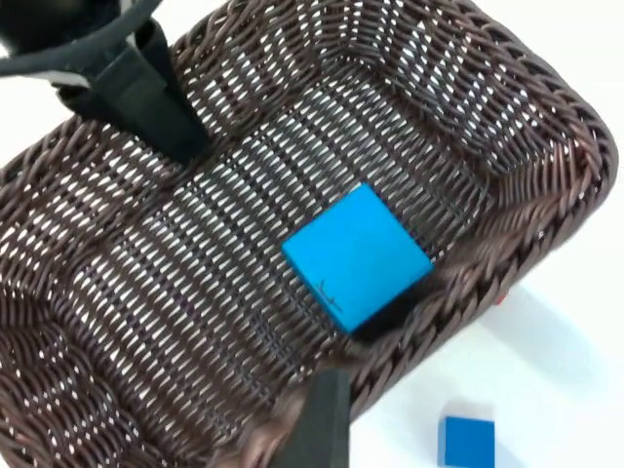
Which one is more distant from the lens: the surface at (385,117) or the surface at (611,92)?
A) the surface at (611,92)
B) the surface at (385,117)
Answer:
A
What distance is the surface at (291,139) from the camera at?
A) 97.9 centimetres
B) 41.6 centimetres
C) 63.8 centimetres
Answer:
B
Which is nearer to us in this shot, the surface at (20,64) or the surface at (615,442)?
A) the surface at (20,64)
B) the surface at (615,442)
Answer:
A
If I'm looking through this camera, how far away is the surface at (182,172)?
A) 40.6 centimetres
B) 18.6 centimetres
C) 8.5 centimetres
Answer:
A
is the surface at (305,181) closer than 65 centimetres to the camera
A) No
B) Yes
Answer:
B
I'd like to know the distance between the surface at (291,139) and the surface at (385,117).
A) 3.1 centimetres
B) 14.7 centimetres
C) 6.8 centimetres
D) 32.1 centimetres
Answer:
C
